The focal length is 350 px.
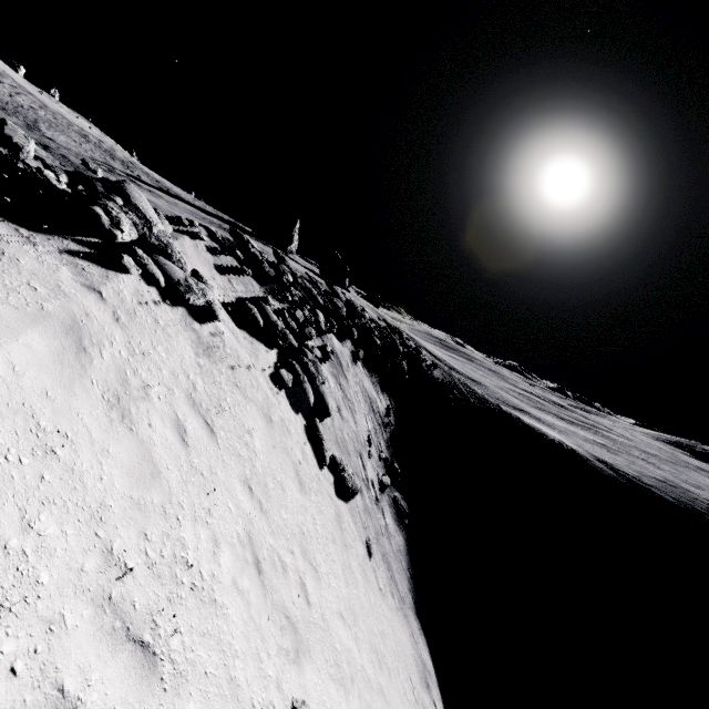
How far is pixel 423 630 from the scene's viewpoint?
53.7ft

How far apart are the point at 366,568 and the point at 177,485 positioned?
10247 mm

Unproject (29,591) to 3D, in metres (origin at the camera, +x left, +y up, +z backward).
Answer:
(3.12, -2.27, -3.40)

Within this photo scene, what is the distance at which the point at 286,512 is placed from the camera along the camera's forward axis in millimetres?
9609

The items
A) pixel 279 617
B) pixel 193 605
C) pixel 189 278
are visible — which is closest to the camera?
pixel 193 605

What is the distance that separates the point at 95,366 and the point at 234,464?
376cm

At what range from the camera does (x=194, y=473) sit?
21.9 feet

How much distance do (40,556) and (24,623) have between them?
1.88 ft

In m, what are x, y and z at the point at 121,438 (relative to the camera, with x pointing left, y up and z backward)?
(3.55, -1.27, -5.39)

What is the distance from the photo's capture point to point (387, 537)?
56.4 feet

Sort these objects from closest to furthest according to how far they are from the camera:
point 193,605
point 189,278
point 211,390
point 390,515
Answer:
point 193,605 → point 211,390 → point 189,278 → point 390,515

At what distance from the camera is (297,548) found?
940 cm

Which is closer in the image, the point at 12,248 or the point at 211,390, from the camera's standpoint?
the point at 12,248

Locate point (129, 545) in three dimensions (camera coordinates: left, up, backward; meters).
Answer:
(2.99, -2.53, -4.70)

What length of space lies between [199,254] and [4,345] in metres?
9.39

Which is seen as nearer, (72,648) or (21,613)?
(21,613)

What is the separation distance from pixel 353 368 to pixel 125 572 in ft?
60.4

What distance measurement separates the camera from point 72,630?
3.62 metres

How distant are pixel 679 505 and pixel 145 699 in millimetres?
69363

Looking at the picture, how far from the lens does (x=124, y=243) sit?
8664 mm

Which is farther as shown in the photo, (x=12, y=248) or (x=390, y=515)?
(x=390, y=515)

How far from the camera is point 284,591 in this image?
313 inches

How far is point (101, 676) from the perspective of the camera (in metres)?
3.69
